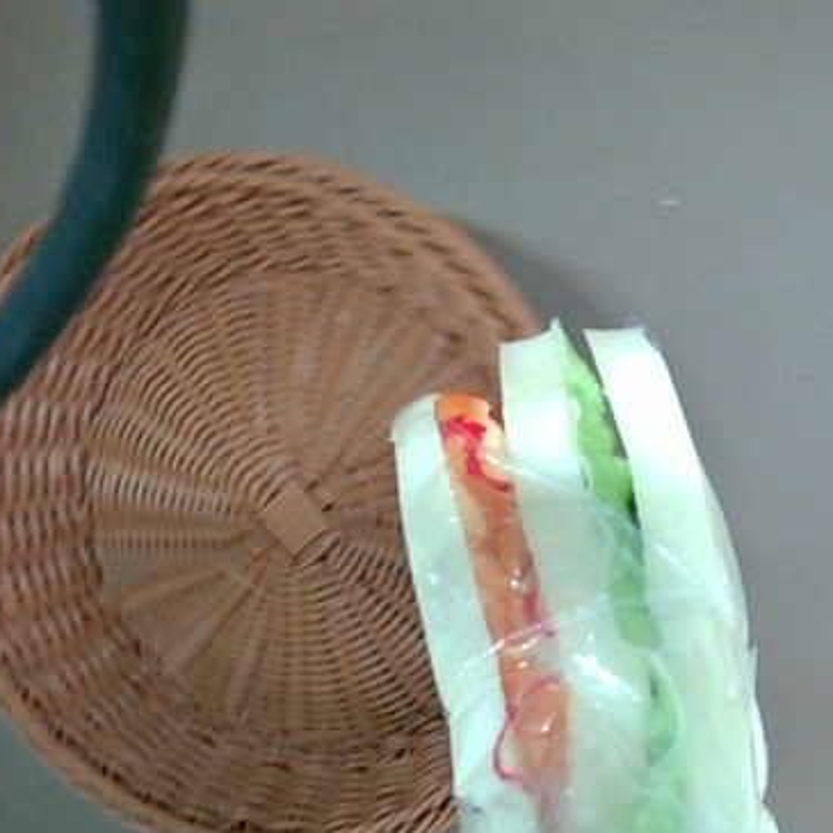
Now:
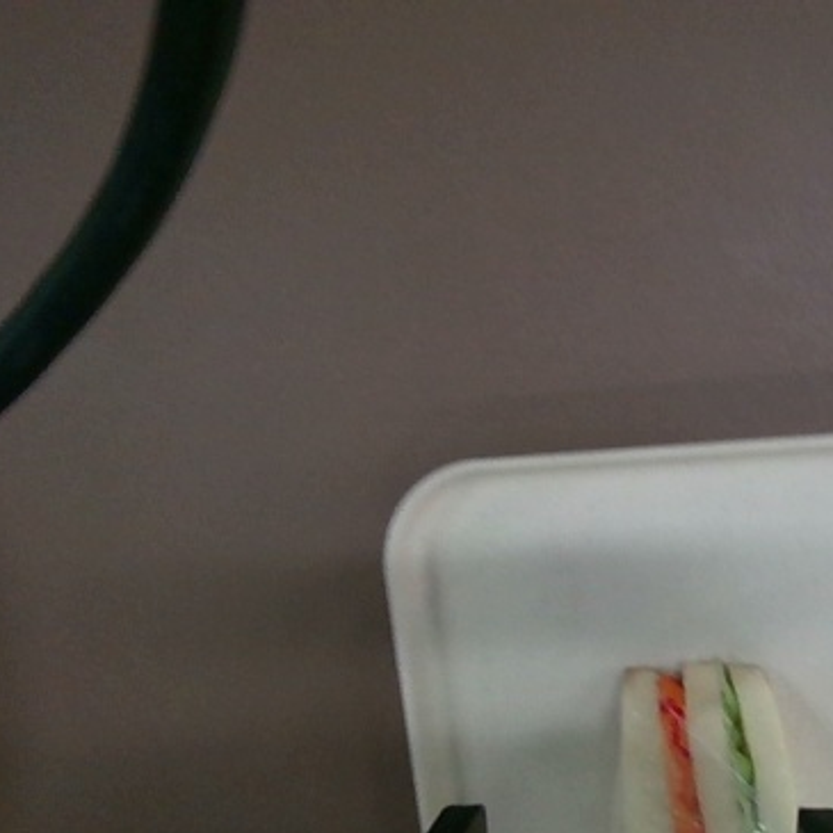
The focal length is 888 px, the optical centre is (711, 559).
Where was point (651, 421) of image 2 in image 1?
out of view
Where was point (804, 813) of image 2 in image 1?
on the gripper
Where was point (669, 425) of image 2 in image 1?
out of view
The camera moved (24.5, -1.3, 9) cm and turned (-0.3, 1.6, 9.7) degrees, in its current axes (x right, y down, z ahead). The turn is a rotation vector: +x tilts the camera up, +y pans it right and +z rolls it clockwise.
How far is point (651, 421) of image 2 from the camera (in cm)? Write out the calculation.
In image 1: out of view, so can't triangulate
Estimated depth ≈ 28.5 cm
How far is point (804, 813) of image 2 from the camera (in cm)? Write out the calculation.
In image 1: it moves with the camera, so can't triangulate
Estimated depth ≈ 15.8 cm
